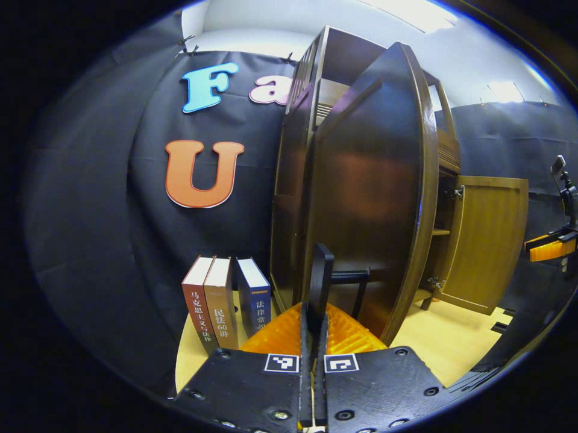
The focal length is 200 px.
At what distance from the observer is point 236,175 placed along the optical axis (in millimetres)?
738

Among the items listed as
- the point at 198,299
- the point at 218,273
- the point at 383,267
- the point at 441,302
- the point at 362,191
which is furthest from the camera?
the point at 441,302

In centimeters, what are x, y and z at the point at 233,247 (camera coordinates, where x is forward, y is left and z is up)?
(76.5, 23.1, -14.5)

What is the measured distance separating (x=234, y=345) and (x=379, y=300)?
0.383 m

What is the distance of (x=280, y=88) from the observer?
28.72 inches

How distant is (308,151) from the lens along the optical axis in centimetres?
32.7

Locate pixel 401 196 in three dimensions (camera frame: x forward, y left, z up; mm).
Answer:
(106, -70, 15)

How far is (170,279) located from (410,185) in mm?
904

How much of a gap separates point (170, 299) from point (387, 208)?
94.8cm

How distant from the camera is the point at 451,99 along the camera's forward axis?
839 mm

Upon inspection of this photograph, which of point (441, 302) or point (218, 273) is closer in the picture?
point (218, 273)

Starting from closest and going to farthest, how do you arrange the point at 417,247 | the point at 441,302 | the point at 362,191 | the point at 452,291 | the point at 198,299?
the point at 417,247
the point at 362,191
the point at 198,299
the point at 452,291
the point at 441,302

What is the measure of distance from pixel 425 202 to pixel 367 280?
8.2 cm

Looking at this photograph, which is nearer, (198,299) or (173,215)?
(198,299)

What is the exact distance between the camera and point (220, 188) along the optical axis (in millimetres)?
726

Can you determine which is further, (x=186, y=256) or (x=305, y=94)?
(x=186, y=256)

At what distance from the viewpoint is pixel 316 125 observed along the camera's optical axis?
12.51 inches

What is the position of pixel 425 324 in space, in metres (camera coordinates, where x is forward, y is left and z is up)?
(0.441, -0.455, -0.430)

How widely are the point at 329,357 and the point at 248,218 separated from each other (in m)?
0.734

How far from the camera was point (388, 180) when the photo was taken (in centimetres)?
11.9

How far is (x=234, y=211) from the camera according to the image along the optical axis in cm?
75.1

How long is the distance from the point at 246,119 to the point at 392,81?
2.499ft

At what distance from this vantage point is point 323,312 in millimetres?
107
